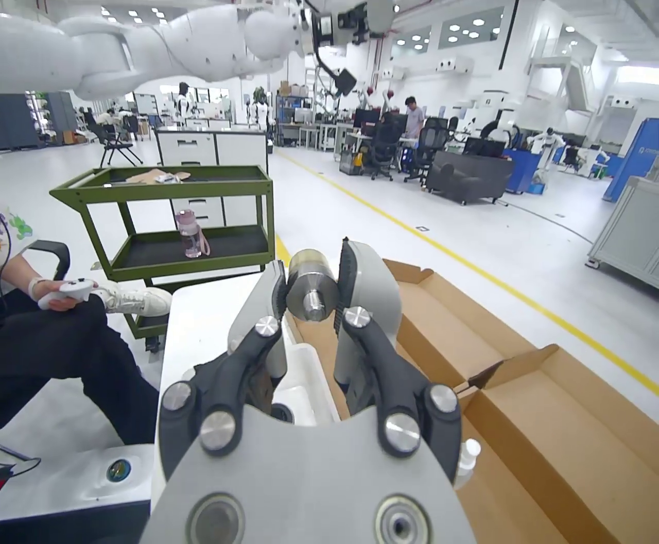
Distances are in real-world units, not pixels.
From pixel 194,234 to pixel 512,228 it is 303 centimeters.
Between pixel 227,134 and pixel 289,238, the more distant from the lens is pixel 289,238.
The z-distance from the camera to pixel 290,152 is 589 centimeters.
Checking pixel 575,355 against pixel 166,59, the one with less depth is pixel 166,59.
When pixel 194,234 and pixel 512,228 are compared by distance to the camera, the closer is pixel 194,234.
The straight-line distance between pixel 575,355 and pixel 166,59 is 196 centimeters.
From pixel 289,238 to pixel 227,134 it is 91 centimeters.
